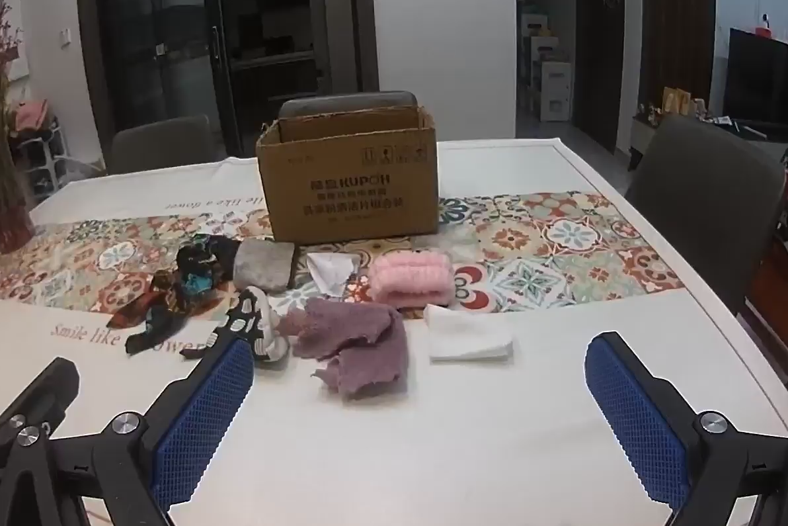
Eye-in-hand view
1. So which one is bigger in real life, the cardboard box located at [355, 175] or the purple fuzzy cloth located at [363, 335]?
the cardboard box
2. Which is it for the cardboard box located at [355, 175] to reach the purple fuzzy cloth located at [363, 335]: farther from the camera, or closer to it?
closer
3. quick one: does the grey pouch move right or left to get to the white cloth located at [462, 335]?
right
